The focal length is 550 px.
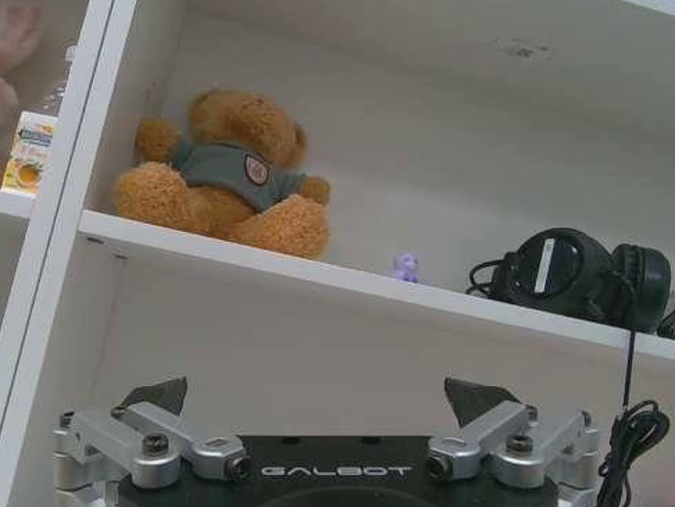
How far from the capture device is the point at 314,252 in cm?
51.0

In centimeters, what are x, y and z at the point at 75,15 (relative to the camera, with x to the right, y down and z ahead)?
(-33.8, -30.7, 67.6)

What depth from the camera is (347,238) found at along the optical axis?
72.3 cm

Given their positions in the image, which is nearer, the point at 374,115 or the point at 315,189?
the point at 315,189

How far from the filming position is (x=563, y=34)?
2.084ft

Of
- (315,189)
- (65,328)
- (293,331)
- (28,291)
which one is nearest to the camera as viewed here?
(28,291)

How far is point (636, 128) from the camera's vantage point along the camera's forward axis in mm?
822

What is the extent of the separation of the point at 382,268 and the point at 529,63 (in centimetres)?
31.6

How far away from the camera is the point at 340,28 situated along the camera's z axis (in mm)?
695

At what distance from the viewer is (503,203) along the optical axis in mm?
778

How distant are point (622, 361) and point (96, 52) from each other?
650 millimetres

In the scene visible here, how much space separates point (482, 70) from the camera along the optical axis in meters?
0.73

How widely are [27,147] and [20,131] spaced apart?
0.02 metres

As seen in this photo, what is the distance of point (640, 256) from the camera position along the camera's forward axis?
57.6 cm

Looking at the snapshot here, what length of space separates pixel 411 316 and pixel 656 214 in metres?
0.46

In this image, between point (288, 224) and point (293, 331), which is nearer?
point (288, 224)

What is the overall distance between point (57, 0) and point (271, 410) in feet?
1.95

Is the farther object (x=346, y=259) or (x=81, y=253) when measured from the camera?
(x=346, y=259)

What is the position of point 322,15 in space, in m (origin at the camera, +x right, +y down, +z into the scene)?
(-0.019, -0.293, 0.674)

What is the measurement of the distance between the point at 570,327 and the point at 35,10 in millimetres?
672

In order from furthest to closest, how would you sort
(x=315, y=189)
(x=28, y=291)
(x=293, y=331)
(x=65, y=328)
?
1. (x=293, y=331)
2. (x=315, y=189)
3. (x=65, y=328)
4. (x=28, y=291)

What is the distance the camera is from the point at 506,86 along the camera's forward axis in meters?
0.77

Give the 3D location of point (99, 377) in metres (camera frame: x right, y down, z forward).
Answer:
(-0.289, 0.150, 0.633)
